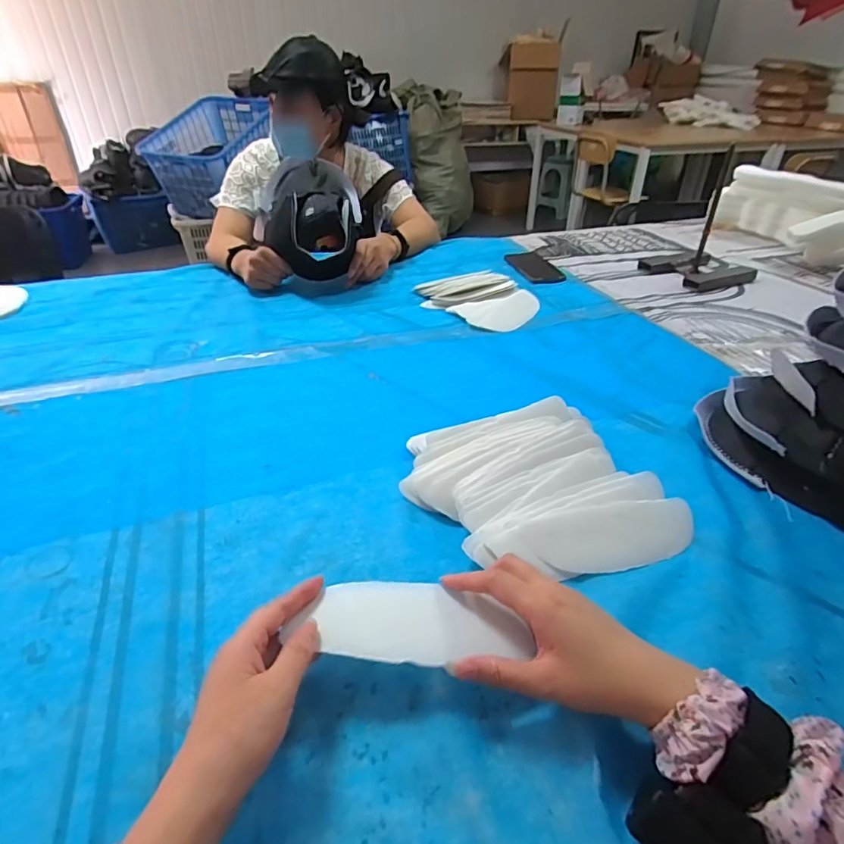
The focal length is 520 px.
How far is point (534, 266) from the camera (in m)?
1.07
